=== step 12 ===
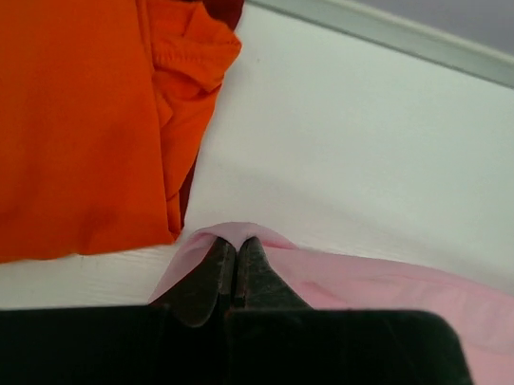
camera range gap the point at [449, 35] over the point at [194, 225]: 7 centimeters
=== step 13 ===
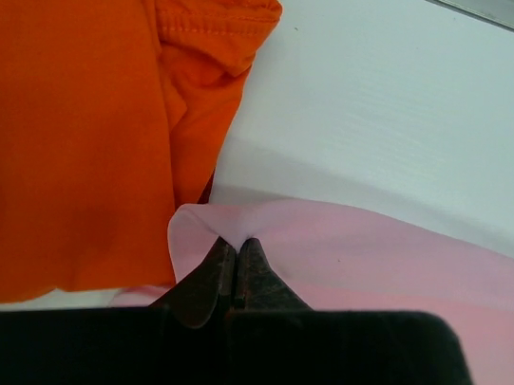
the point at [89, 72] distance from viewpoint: 16 centimeters
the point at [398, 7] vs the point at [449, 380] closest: The point at [449, 380]
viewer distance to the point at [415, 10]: 26 centimeters
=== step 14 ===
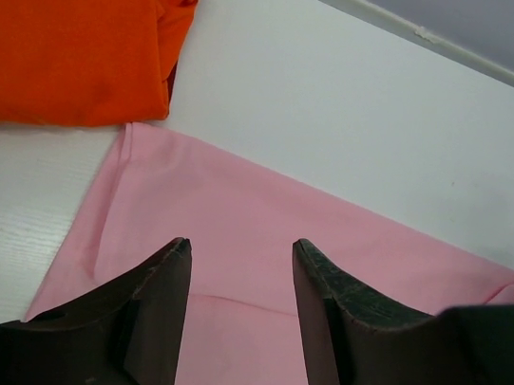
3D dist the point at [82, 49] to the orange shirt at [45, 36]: 3 centimeters
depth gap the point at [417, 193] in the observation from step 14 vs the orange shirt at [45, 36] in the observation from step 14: 17 centimeters
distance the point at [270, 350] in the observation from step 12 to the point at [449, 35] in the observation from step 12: 42 centimeters
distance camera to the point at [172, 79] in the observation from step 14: 37 centimeters
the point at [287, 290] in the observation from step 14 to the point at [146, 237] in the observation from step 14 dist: 15 centimeters
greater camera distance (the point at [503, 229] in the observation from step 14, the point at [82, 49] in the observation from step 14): The point at [503, 229] in the observation from step 14
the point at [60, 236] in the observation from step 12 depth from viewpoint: 25 centimeters
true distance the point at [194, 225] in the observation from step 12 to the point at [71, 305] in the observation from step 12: 11 centimeters
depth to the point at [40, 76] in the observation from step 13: 16 centimeters
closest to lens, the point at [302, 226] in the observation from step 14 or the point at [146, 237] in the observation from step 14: The point at [146, 237] in the observation from step 14
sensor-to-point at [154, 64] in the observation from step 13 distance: 17 centimeters
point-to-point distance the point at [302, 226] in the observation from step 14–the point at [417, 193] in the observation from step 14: 17 centimeters
